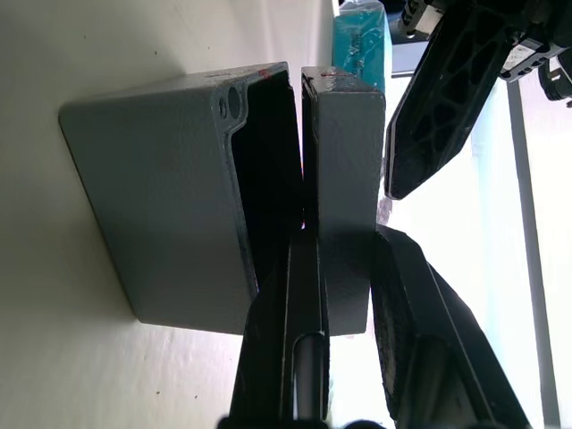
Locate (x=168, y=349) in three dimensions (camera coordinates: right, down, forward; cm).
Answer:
(-4.3, 5.1, 12.7)

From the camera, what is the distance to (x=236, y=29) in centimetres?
19.2

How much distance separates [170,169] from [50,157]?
28 millimetres

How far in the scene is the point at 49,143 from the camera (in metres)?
0.082

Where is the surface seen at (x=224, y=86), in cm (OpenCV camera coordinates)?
(-1.4, -2.9, 8.1)

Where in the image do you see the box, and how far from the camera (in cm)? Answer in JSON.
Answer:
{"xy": [162, 215], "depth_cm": 9.0}

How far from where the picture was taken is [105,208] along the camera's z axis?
9.3 cm

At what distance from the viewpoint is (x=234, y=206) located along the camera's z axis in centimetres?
8.6

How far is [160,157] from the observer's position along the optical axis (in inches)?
3.28

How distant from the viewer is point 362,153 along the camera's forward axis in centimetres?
8.0

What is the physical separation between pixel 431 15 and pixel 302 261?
0.128 meters

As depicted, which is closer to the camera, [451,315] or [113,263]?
[451,315]

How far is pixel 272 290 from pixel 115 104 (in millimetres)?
56

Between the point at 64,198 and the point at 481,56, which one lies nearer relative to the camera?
the point at 64,198

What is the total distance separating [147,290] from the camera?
0.338ft

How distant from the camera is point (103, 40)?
0.097m

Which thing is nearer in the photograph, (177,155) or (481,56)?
(177,155)

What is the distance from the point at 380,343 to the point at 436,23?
0.431ft
